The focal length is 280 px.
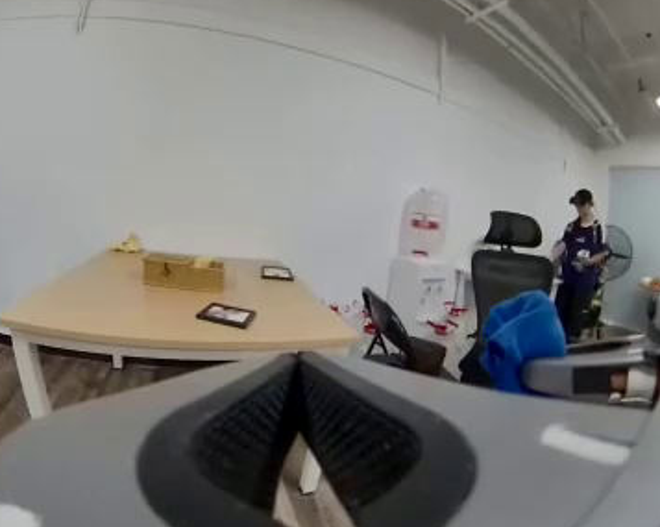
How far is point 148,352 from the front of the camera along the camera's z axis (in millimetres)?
586

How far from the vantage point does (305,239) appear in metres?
1.772

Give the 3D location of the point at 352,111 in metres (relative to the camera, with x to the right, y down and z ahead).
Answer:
(0.175, -1.020, 1.729)

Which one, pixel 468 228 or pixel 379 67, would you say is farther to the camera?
pixel 468 228

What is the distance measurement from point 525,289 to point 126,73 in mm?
2455

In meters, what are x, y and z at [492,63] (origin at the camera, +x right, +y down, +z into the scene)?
(1.791, -1.998, 2.327)

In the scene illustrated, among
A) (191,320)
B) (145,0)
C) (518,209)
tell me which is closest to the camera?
(191,320)

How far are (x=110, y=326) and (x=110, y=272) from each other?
49.1cm

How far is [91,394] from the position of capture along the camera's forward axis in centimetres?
111.2

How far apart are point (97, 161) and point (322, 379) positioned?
5.649 feet

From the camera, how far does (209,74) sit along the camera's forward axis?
1.280 m

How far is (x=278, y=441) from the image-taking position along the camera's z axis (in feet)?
0.326

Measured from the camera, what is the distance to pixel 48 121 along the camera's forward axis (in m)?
0.940

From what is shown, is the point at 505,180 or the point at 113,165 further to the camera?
the point at 505,180

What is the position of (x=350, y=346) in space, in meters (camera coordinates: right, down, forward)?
(0.062, 0.246, 0.828)

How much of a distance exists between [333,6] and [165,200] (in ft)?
5.860

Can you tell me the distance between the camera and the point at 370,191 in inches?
75.38

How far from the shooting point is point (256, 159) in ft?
4.984

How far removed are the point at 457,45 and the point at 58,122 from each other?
3.203 m

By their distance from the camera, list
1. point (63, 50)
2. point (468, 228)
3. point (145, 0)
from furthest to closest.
point (468, 228) > point (145, 0) > point (63, 50)

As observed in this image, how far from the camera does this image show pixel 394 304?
209.0cm

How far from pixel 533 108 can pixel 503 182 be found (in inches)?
49.38

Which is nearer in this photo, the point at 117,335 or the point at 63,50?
the point at 117,335
